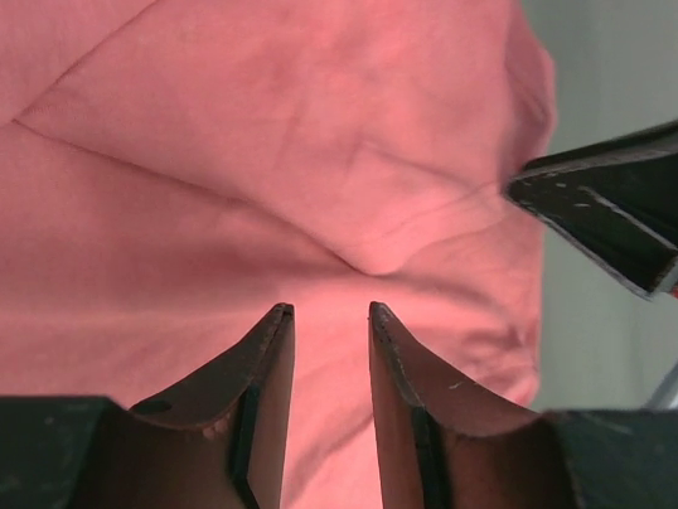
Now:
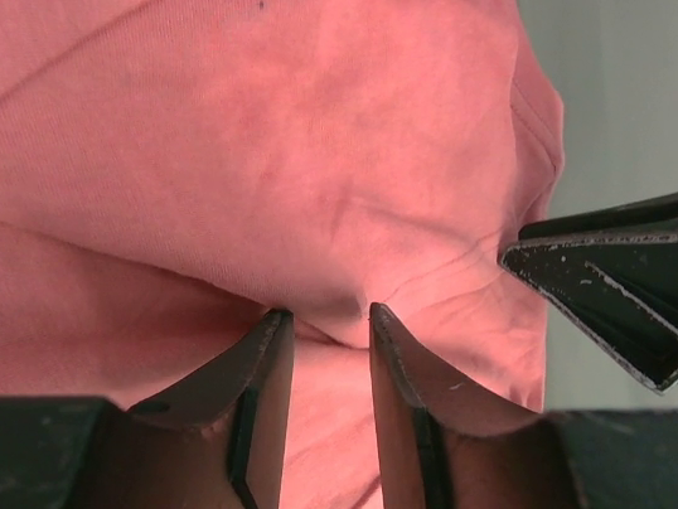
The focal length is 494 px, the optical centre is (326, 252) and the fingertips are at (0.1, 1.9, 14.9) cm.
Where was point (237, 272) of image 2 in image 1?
[270, 199]
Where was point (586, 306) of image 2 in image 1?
[581, 228]
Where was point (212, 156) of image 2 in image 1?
[249, 102]
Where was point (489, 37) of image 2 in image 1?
[483, 2]
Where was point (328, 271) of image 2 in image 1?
[343, 202]
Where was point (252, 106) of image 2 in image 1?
[281, 61]
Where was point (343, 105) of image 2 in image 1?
[356, 62]
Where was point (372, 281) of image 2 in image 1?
[381, 214]
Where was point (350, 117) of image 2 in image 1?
[362, 73]
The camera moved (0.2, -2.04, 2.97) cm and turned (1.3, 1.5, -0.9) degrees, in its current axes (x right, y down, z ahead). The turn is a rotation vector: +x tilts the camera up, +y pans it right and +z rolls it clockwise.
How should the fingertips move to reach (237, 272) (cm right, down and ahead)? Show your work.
Match in image 1: (270, 199)
Lens distortion: small
Corrected for the turn = (270, 199) rotated by (-1.3, -1.5, 0.9) degrees = (258, 209)
Disparity in y = 209 - 272 = -63 px
Pixels from centre = 209 - 252 = -43 px
Depth = (focal length * move down - pixels from centre * move ahead) / disparity = (494 * (-2.04) - (-43) * 2.97) / (-63) = (-1007.76 - (-127.71)) / (-63) = -880.05 / (-63) = 14.0 cm
Right of the camera = (x - centre x) * depth / focal length = (237 - 326) * 14.0 / 494 = -2.5 cm
Down from the camera = (y - centre y) * depth / focal length = (272 - 252) * 14.0 / 494 = 0.6 cm
Offset = (right, down, depth) - fingertips = (-2.5, 0.6, 14.0) - (0.1, 1.9, 14.9) = (-2.6, -1.3, -0.9) cm
Between the fingers? maybe
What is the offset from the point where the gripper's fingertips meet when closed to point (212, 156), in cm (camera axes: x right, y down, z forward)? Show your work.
Match in image 1: (249, 102)
Lens distortion: small
Corrected for the turn = (249, 102) rotated by (-1.3, -1.5, 0.9) degrees = (239, 112)
Disparity in y = 112 - 156 = -44 px
Pixels from centre = 112 - 252 = -140 px
Depth = (focal length * move down - pixels from centre * move ahead) / disparity = (494 * (-2.04) - (-140) * 2.97) / (-44) = (-1007.76 - (-415.8)) / (-44) = -591.96 / (-44) = 13.5 cm
Right of the camera = (x - centre x) * depth / focal length = (212 - 326) * 13.5 / 494 = -3.1 cm
Down from the camera = (y - centre y) * depth / focal length = (156 - 252) * 13.5 / 494 = -2.6 cm
Offset = (right, down, depth) - fingertips = (-3.1, -2.6, 13.5) - (0.1, 1.9, 14.9) = (-3.2, -4.5, -1.4) cm
Between the fingers? no
